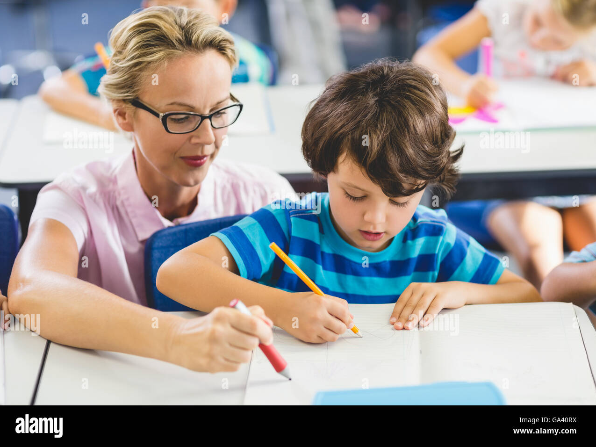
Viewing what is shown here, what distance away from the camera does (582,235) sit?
6.30ft

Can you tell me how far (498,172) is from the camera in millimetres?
1811

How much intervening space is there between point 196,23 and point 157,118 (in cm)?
22

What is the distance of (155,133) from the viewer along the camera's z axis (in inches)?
52.7

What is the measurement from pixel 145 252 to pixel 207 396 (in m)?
0.43

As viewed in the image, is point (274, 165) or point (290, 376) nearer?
point (290, 376)

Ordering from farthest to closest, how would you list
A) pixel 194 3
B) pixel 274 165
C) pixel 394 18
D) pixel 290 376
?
1. pixel 394 18
2. pixel 194 3
3. pixel 274 165
4. pixel 290 376

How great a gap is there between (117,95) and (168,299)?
1.47 feet

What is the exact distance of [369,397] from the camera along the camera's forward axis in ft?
2.94

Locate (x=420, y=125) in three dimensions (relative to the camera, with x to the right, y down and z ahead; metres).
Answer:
(0.23, -0.18, 1.18)

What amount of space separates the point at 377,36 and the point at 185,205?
341 centimetres

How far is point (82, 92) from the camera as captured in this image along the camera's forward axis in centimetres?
214

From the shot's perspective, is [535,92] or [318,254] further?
[535,92]

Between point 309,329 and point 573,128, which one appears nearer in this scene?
point 309,329

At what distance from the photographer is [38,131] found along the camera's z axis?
2.06m

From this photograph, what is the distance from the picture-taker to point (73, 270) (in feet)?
3.99

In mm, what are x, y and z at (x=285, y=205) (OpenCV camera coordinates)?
(-27, -37, 1342)

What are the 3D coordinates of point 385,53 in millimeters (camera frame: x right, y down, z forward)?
(613, -1192, 4447)

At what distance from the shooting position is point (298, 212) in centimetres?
132

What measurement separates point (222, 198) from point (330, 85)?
0.44 m

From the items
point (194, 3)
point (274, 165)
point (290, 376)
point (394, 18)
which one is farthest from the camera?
point (394, 18)

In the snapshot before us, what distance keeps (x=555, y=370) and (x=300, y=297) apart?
1.41 ft
